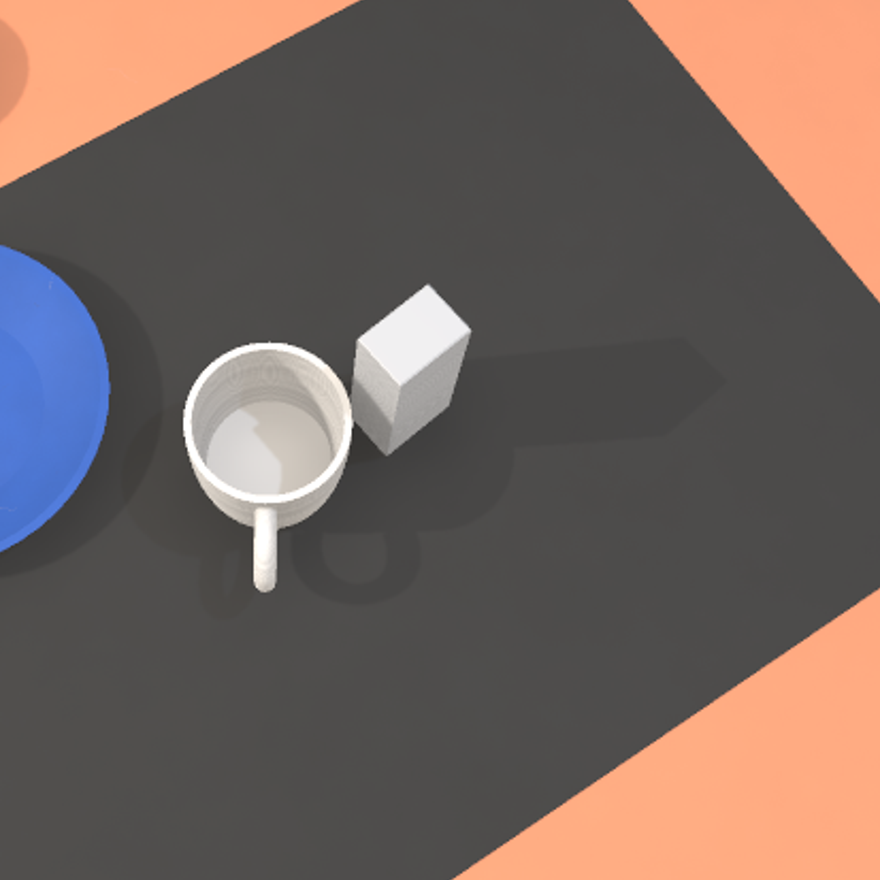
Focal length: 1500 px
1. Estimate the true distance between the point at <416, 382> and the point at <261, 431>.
about 11.2 centimeters
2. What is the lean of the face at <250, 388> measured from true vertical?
about 6°
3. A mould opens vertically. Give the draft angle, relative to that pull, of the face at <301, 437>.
about 90°
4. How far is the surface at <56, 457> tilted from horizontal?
about 31°
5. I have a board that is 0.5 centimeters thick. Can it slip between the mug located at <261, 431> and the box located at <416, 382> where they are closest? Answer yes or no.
yes
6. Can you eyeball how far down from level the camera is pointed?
about 72°
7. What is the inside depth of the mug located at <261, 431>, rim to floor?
about 6.1 centimeters
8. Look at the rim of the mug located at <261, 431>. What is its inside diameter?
about 7.0 centimeters
